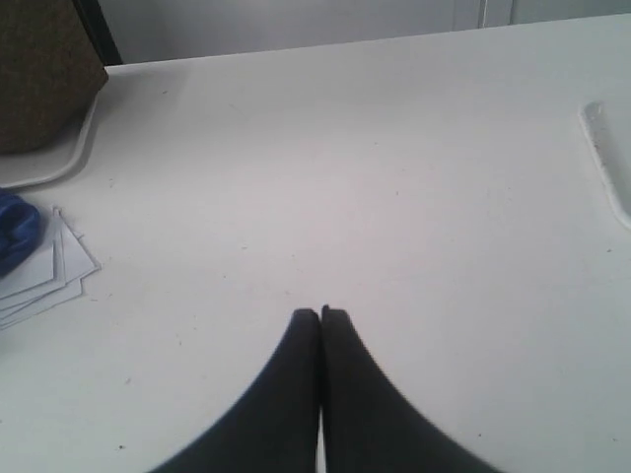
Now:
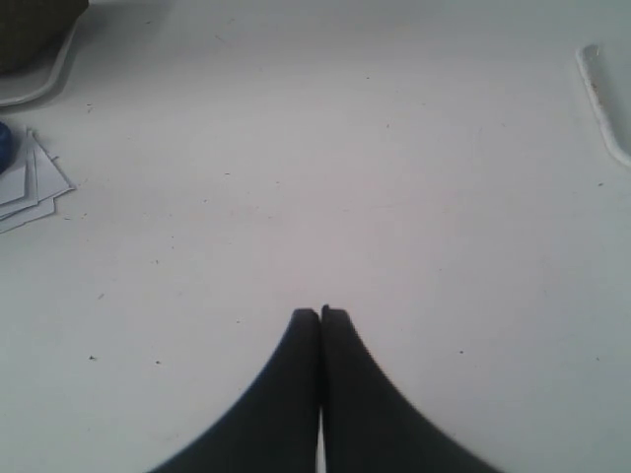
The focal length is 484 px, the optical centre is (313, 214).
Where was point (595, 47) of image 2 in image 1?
[596, 105]
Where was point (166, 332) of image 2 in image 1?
[190, 420]
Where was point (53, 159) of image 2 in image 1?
[79, 237]
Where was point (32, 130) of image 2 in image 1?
[58, 209]
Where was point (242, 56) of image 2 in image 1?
[254, 125]
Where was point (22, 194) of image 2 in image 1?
[51, 276]
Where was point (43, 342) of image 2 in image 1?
[74, 432]
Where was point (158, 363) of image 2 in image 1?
hidden
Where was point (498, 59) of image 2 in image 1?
[501, 120]
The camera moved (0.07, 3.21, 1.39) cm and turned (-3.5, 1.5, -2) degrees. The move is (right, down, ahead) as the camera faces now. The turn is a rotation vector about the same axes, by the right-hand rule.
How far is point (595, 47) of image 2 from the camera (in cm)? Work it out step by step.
In image 1: (596, 105)
Lens distortion: small
Corrected for the turn = (596, 105) rotated by (3.5, -1.5, 2) degrees = (587, 85)
Parallax in y = 85 - 47 = 38 px
Pixels from centre = 85 - 214 = -129 px
Depth = (focal length · move down - pixels from centre · move ahead) / parallax = (484 · 3.21 - (-129) · 1.39) / 38 = (1553.64 - (-179.31)) / 38 = 1732.95 / 38 = 45.6 cm
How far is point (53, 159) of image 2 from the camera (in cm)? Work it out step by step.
In image 1: (79, 237)
Lens distortion: small
Corrected for the turn = (79, 237) rotated by (3.5, -1.5, 2) degrees = (63, 199)
Parallax in y = 199 - 159 = 40 px
Pixels from centre = 199 - 214 = -15 px
Depth = (focal length · move down - pixels from centre · move ahead) / parallax = (484 · 3.21 - (-15) · 1.39) / 40 = (1553.64 - (-20.85)) / 40 = 1574.49 / 40 = 39.4 cm
